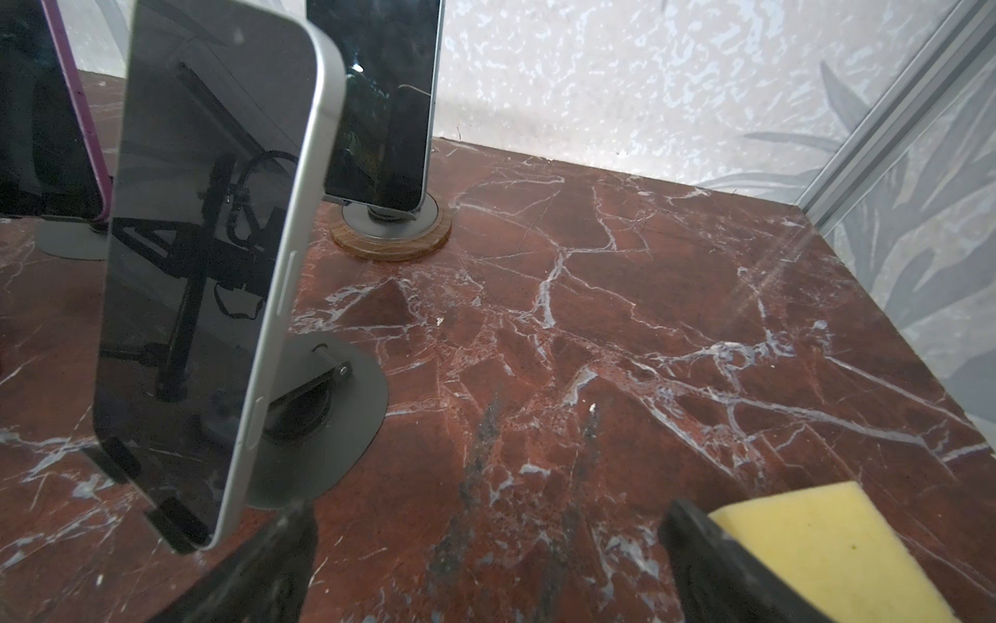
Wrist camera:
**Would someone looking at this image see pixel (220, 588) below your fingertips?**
yes

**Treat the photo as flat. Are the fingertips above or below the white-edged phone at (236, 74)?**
below

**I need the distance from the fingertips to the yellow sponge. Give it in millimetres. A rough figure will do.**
153mm

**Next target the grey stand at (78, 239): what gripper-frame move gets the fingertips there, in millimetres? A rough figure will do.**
262mm to the left, 26mm up and 165mm forward

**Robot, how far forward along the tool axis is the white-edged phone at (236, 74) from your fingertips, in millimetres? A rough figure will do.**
39mm

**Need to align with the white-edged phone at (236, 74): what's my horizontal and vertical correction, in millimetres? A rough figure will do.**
58mm to the left and 98mm up

